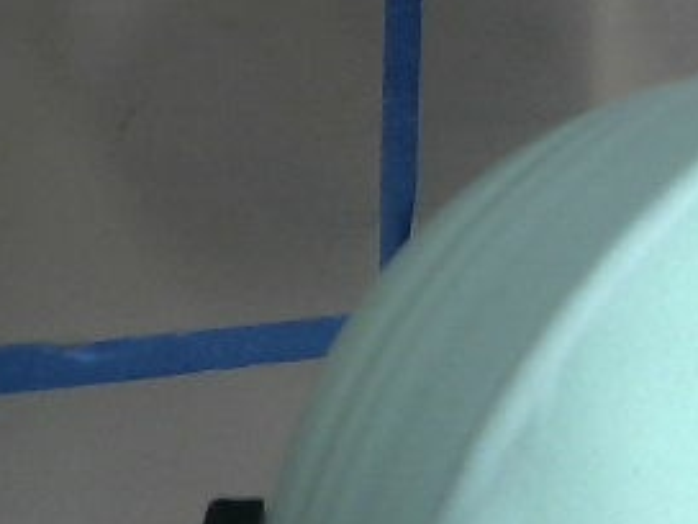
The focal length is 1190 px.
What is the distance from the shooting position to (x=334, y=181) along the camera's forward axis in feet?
0.918

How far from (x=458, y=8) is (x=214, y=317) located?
0.094 m

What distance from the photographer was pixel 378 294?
0.459 ft

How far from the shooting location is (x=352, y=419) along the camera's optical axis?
126mm

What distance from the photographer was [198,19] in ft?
0.842

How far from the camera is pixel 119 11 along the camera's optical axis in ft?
0.812

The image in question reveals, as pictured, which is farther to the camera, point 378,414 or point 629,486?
point 629,486

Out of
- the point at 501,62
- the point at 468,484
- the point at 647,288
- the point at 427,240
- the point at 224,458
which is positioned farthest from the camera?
the point at 501,62

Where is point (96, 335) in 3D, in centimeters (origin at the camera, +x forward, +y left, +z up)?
(25.7, 5.5, -1.6)

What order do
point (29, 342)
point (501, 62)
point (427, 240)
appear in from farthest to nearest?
point (501, 62)
point (29, 342)
point (427, 240)

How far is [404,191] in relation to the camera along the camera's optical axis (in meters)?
0.290

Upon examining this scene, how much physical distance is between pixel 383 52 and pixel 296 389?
0.081 metres

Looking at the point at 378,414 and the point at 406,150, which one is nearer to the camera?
the point at 378,414

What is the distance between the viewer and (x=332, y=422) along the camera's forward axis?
0.424 ft

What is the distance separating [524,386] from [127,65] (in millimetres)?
163

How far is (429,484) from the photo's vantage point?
110 millimetres

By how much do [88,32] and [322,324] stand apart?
0.089 m

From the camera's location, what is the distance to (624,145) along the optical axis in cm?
12.8

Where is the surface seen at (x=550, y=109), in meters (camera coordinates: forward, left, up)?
(0.306, -0.050, 0.039)

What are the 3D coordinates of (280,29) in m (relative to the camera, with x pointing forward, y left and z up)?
(0.266, 0.015, 0.052)

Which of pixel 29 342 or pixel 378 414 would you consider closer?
pixel 378 414

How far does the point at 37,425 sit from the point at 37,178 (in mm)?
53

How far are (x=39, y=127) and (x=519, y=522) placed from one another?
12.9 centimetres
